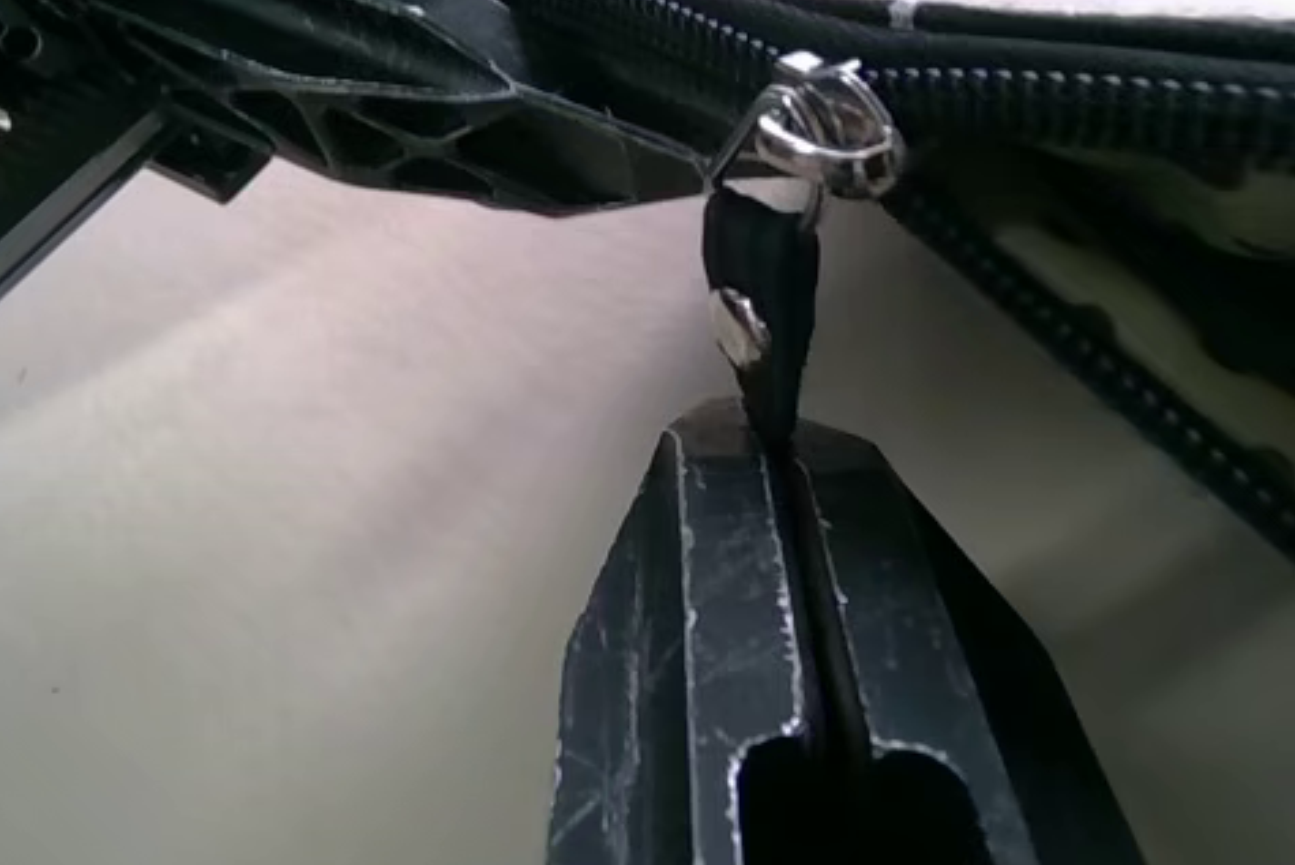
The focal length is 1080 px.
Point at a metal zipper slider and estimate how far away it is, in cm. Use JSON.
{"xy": [821, 126], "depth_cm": 7.0}
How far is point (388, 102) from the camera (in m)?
0.100
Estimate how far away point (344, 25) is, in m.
0.100
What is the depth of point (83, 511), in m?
0.168
